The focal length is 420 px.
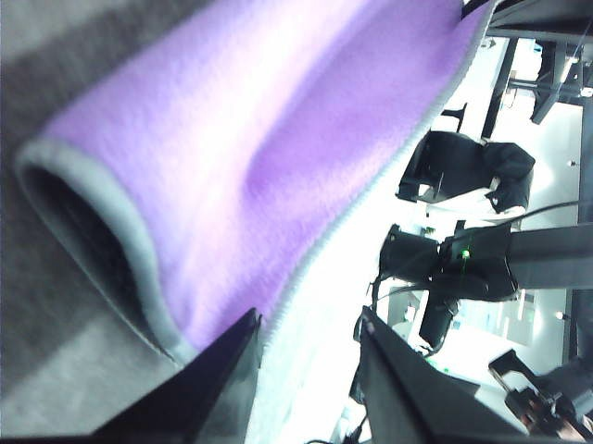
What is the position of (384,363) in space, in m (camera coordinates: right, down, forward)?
(0.017, 0.033, 0.097)

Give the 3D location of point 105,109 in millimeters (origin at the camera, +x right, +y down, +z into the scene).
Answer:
(-41, -23, 86)

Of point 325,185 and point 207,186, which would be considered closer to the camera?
point 207,186

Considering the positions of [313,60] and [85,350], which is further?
[313,60]

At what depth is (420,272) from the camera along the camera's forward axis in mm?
542

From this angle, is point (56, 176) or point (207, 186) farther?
point (207, 186)

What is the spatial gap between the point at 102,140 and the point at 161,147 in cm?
1.4

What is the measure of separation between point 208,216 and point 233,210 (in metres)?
0.016

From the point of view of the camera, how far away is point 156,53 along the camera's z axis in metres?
0.098

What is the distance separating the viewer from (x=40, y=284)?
0.094 meters

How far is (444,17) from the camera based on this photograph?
0.638 feet

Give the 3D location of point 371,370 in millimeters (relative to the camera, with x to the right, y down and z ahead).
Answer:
(16, 38, 108)

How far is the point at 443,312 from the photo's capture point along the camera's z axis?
545 millimetres

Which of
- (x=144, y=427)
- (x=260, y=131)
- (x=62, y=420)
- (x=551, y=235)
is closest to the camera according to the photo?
(x=144, y=427)

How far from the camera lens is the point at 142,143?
0.092 m

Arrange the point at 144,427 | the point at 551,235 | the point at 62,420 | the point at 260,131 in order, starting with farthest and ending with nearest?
the point at 551,235
the point at 260,131
the point at 62,420
the point at 144,427

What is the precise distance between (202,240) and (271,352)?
0.479 feet

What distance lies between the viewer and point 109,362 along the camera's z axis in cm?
12.1

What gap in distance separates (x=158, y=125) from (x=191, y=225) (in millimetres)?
30

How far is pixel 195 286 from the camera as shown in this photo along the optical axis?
0.124 m

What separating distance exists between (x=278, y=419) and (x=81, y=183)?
0.847 ft

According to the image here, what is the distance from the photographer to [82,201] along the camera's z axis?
0.092 metres

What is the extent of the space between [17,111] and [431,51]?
0.163 meters
